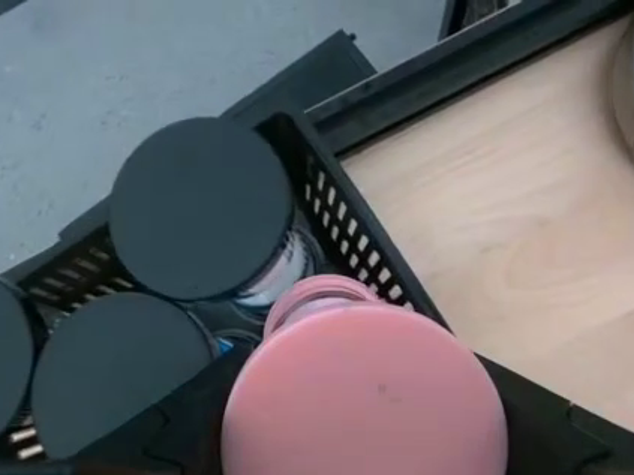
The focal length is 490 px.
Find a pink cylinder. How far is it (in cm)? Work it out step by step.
Pixel: (364, 421)
Edge pixels: (225, 406), (501, 406)
Apparent span = 501 − 225 = 276 px
Actual span ≈ 4.3 cm
Depth = focal length × actual span / apparent span = 490 × 4.3 / 276 = 7.6 cm
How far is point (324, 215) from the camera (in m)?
0.188
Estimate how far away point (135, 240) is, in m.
0.118
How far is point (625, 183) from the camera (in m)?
0.201
